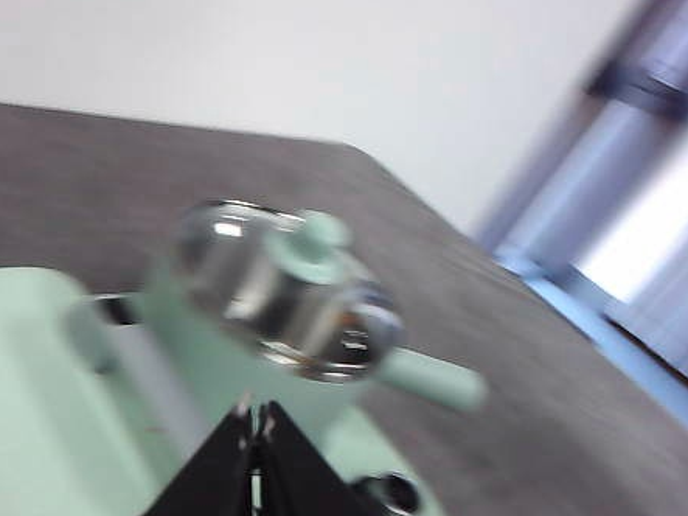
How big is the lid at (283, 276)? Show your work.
Real size ~ 15.1 cm
Endpoints: (184, 216), (394, 344)
Size in the image = sqrt((394 - 184)**2 + (344 - 216)**2) = 246 px
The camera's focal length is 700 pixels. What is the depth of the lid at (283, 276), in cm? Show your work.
Depth = focal length * real size / size in the image = 700 * 15.1 / 246 = 43.0 cm
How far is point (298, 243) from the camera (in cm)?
41.2
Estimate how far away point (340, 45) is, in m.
1.034
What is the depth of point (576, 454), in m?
0.709
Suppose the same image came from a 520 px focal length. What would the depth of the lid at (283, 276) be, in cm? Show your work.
Depth = focal length * real size / size in the image = 520 * 15.1 / 246 = 31.9 cm
